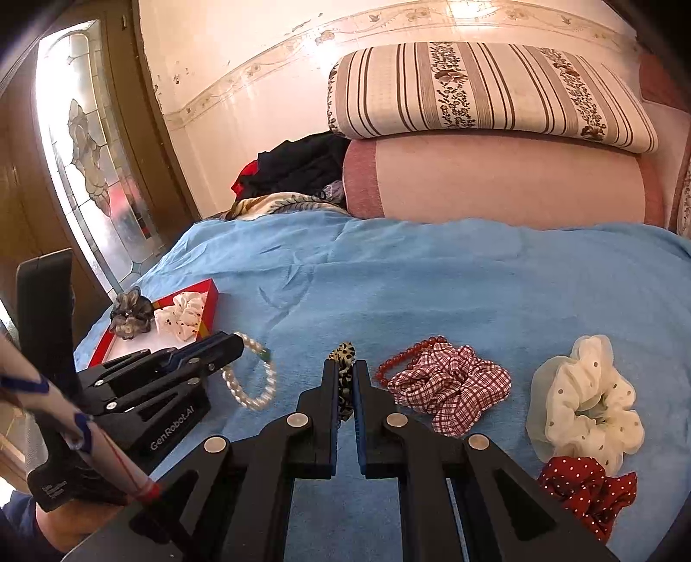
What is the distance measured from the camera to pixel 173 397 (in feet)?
0.358

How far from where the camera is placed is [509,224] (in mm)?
422

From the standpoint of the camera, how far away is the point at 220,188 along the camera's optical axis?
42.83 inches

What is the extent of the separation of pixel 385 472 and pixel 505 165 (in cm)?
52.4

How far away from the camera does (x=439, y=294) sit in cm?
29.5

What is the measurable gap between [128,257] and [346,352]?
1148 millimetres

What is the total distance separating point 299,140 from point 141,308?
26.19 inches

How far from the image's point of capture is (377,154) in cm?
49.4

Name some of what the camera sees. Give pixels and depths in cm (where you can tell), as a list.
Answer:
- red dotted scrunchie (587,489)
- cream dotted scrunchie (583,402)
- blue cloth (432,281): 31.5 cm
- checked scrunchie (449,385): 18.6 cm
- red bead bracelet (406,357)
- leopard-print hair band (344,389)

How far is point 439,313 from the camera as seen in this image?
0.268m

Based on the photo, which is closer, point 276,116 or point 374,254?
point 374,254

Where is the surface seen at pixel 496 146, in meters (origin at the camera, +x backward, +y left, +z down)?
(-0.374, -0.290, -0.284)

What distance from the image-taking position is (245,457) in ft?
0.204

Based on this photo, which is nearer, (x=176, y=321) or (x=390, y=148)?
(x=176, y=321)

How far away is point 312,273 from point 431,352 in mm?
224

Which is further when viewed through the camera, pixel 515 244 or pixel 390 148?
pixel 390 148

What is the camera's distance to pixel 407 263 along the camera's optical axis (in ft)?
1.154

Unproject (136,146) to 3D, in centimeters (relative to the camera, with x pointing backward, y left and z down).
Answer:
(-73.9, 87.9, -65.3)
